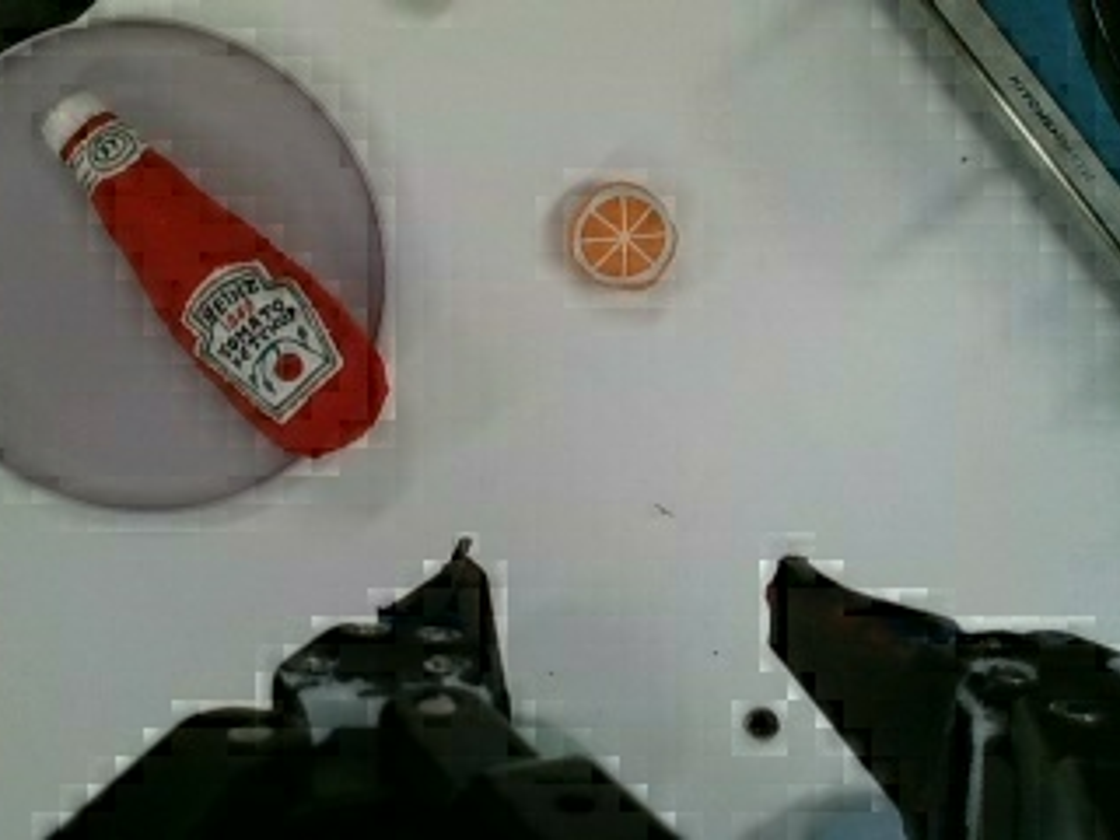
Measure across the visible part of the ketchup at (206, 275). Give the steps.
True size: about 21.3 cm
Endpoints: (50, 118), (364, 433)
Apparent size = sqrt((364 - 50)^2 + (433 - 118)^2) = 445 px
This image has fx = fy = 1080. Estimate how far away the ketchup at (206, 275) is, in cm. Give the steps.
Distance from the camera = focal length * true size / apparent size = 1080 * 21.3 / 445 = 51.7 cm
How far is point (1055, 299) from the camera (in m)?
0.560
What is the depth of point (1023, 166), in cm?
56.1
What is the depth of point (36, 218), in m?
0.525
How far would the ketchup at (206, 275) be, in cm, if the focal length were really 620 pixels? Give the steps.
Distance from the camera = focal length * true size / apparent size = 620 * 21.3 / 445 = 29.7 cm
